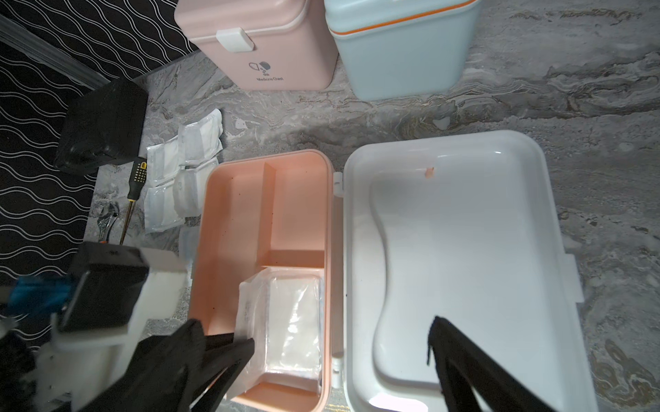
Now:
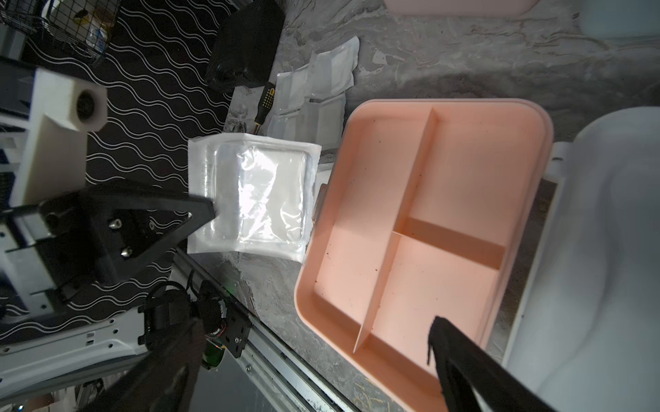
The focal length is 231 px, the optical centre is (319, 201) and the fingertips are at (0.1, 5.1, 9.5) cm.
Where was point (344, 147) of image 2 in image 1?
[207, 206]
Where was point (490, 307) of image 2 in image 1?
[325, 296]
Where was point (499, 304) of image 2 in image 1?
[329, 291]
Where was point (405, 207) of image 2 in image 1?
[265, 243]
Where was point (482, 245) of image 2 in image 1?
[313, 254]
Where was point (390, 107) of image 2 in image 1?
[237, 167]
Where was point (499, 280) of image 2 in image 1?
[325, 274]
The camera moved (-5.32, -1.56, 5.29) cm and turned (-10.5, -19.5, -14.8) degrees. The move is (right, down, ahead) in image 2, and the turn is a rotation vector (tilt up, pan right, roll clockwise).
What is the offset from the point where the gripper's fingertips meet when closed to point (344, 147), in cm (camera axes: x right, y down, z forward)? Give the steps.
In image 1: (207, 206)
Lens distortion: small
Without the rotation = (207, 206) rotated by (10.5, 19.5, 14.8) degrees = (299, 148)
Parallax in x = 299 − 344 = -45 px
Pixels from centre = 299 − 319 = -20 px
Depth = (focal length × move right − pixels from centre × move ahead) / parallax = (231 × (-5.32) − (-20) × 5.29) / (-45) = (-1228.92 − (-105.8)) / (-45) = -1123.12 / (-45) = 25.0 cm
Right of the camera ≈ 2.7 cm
Down from the camera ≈ -5.5 cm
Offset = (right, down, depth) − fingertips = (2.7, -5.5, 25.0) − (0.1, 5.1, 9.5) = (2.6, -10.6, 15.5) cm
Between the fingers? no
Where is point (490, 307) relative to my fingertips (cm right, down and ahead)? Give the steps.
In image 1: (325, 296)
Lens distortion: small
Without the rotation = (325, 296) rotated by (10.5, 19.5, 14.8) degrees = (384, 262)
Parallax in x = 384 − 490 = -106 px
Pixels from centre = 384 − 319 = 65 px
Depth = (focal length × move right − pixels from centre × move ahead) / parallax = (231 × (-5.32) − 65 × 5.29) / (-106) = (-1228.92 − 343.85) / (-106) = -1572.77 / (-106) = 14.8 cm
Right of the camera ≈ 11.0 cm
Down from the camera ≈ 6.4 cm
Offset = (right, down, depth) − fingertips = (11.0, 6.4, 14.8) − (0.1, 5.1, 9.5) = (10.9, 1.3, 5.3) cm
Between the fingers? no
